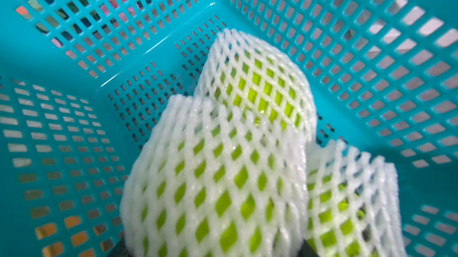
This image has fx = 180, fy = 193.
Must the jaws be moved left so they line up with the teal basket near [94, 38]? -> Yep
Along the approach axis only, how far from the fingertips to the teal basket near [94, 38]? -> 13.0 cm
